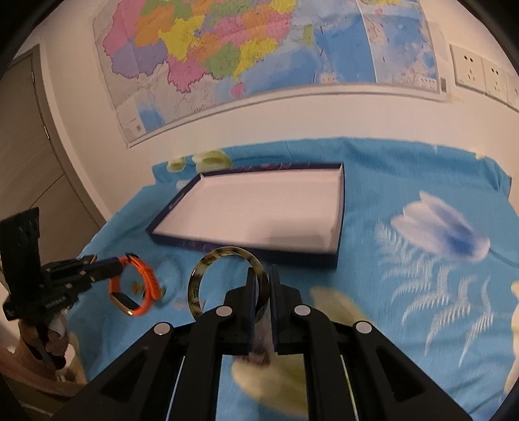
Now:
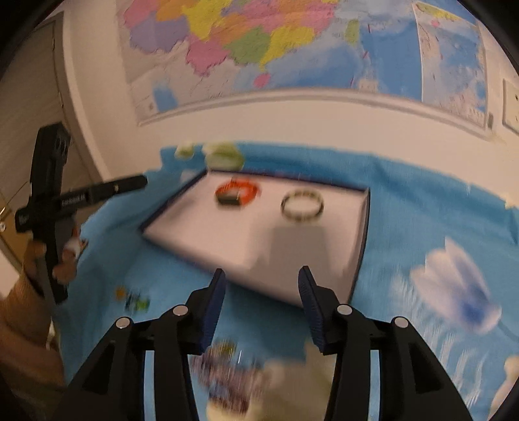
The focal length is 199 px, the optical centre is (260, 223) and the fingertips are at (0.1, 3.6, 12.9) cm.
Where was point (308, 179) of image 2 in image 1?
[289, 166]
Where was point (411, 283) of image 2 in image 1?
[394, 229]
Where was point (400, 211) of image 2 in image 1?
[375, 178]
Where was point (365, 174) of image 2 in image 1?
[339, 153]
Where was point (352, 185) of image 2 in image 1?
[328, 164]
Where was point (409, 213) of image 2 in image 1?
[382, 177]
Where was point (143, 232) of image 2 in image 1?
[151, 233]
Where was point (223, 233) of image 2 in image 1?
[224, 221]
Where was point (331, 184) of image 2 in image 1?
[309, 167]
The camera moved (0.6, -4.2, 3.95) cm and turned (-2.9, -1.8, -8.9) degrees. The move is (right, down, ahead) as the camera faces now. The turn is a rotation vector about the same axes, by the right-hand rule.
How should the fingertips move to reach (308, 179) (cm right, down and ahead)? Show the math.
Match in image 1: (289, 166)
Lens distortion: too large to triangulate
Estimated depth ≈ 28.6 cm
Right of the camera ≈ 7.2 cm
Down from the camera ≈ -6.7 cm
Offset = (right, down, depth) - fingertips = (7.2, -6.7, 28.6) - (0.1, 3.6, 12.9) = (7.1, -10.3, 15.7) cm
Between the fingers? no
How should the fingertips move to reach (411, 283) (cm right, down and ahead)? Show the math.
Match in image 1: (394, 229)
Lens distortion: too large to triangulate
Estimated depth ≈ 16.3 cm
Right of the camera ≈ 16.3 cm
Down from the camera ≈ 6.4 cm
Offset = (right, down, depth) - fingertips = (16.3, 6.4, 16.3) - (0.1, 3.6, 12.9) = (16.2, 2.8, 3.4) cm
Between the fingers? no
